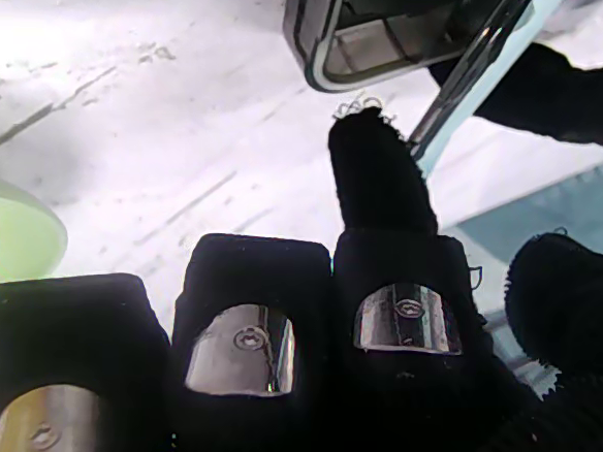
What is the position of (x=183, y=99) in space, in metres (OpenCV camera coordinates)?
(-0.031, -0.034, 0.160)

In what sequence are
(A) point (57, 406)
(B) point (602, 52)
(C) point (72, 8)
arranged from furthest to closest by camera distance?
(B) point (602, 52), (C) point (72, 8), (A) point (57, 406)

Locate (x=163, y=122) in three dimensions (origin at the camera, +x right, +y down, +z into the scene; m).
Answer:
(-0.037, -0.029, 0.166)

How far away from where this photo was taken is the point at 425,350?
8.3 centimetres

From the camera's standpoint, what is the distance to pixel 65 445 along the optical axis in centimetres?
7.6

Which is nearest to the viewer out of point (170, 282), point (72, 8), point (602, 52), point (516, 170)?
point (72, 8)

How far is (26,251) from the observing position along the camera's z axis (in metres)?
0.17

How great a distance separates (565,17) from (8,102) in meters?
0.18

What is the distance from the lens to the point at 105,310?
9.3cm

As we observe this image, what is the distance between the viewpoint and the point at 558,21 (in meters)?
0.20

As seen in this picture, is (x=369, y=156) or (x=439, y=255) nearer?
(x=439, y=255)

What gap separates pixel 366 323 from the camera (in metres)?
0.09

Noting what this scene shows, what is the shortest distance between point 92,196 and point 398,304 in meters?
0.13

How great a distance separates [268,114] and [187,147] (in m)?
0.03

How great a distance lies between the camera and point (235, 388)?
0.267 ft

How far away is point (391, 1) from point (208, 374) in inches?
3.82

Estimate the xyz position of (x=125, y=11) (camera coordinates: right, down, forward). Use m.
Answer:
(-0.036, -0.045, 0.124)

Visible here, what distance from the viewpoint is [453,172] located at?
1.062 ft

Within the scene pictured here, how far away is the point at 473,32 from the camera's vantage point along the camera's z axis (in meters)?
0.15

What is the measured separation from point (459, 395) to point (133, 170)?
13.3cm

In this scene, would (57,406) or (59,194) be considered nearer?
(57,406)

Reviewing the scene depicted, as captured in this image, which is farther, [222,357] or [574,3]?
[574,3]

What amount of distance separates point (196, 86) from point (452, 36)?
6.9 centimetres
